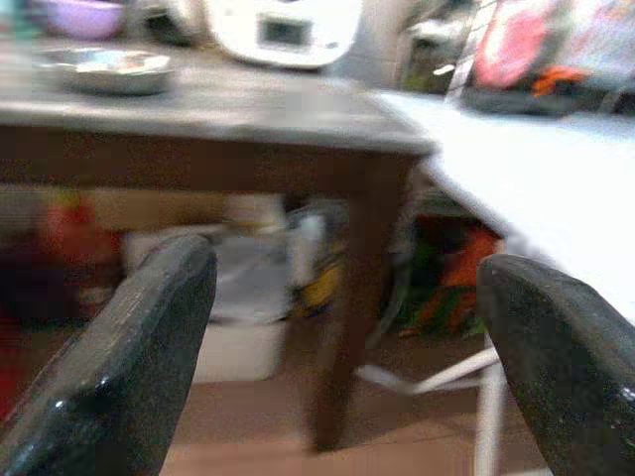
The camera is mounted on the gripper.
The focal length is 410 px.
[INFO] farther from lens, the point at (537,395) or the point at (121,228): point at (121,228)
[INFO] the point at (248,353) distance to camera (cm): 92.7
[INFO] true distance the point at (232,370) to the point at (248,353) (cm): 7.4
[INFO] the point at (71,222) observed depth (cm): 95.4
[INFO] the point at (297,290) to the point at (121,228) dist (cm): 45.0
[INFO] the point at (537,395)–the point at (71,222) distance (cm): 108.5
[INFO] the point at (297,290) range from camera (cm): 102.6
